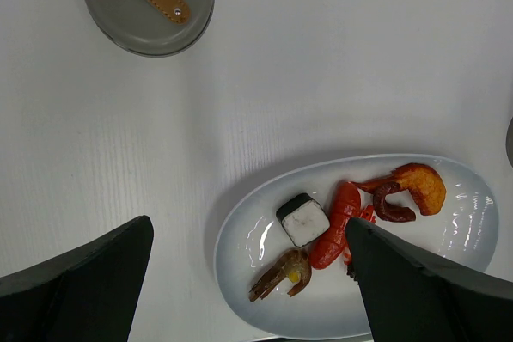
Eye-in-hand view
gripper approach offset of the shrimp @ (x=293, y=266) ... 76 mm
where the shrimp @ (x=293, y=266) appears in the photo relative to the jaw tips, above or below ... below
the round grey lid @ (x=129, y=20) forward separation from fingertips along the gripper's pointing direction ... 195 mm
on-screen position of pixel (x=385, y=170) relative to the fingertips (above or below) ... above
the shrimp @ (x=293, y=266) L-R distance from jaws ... right by 41 mm
